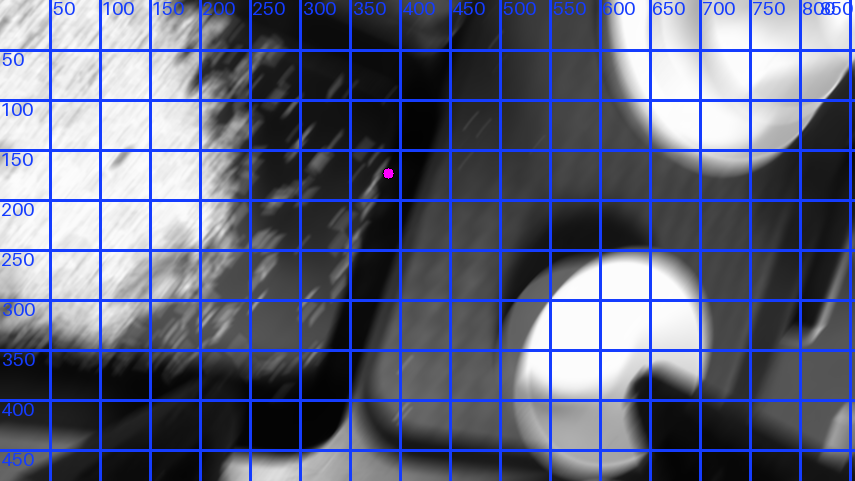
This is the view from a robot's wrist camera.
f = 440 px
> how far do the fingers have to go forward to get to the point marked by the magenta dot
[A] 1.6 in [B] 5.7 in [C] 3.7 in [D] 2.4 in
[B] 5.7 in
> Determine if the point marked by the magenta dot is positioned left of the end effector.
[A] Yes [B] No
[A] Yes
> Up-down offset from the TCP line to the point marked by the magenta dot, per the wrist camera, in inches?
up: 0.2 in
